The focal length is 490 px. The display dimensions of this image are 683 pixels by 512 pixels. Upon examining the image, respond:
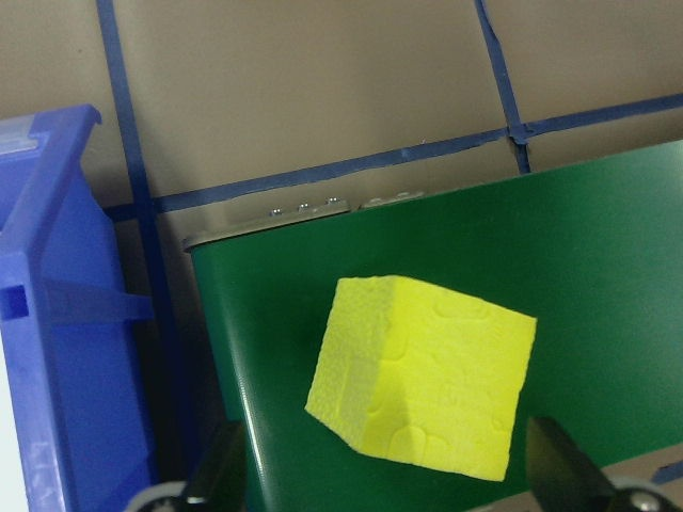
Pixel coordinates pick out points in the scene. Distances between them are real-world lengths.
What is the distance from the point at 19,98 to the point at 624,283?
36.3cm

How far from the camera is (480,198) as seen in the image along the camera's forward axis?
248mm

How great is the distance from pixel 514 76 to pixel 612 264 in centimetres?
15.3

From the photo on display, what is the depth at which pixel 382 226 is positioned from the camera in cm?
24.0

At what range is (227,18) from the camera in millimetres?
320

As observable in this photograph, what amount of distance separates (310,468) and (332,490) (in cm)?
1.4

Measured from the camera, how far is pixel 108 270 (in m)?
0.262

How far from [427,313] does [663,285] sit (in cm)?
15.4

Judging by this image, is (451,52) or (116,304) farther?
(451,52)

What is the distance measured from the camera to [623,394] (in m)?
0.244

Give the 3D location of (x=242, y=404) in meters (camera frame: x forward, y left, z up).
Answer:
(0.224, 0.047, -0.067)

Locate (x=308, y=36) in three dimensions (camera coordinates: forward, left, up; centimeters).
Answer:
(32.4, 2.4, 14.4)

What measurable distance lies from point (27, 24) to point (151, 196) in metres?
0.137

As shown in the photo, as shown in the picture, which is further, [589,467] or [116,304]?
[116,304]

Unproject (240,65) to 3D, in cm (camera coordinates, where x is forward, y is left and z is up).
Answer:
(31.8, 6.8, 12.3)

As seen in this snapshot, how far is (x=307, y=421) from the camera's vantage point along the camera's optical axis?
0.231 m

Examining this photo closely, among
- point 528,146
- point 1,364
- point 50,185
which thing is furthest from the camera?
point 528,146

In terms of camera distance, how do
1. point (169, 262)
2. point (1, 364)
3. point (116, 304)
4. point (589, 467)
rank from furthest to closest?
point (169, 262)
point (116, 304)
point (1, 364)
point (589, 467)

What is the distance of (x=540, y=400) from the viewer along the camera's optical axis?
241mm

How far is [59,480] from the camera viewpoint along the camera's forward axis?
152mm

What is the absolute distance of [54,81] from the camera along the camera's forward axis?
0.306 meters

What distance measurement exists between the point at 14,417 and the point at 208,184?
181 millimetres
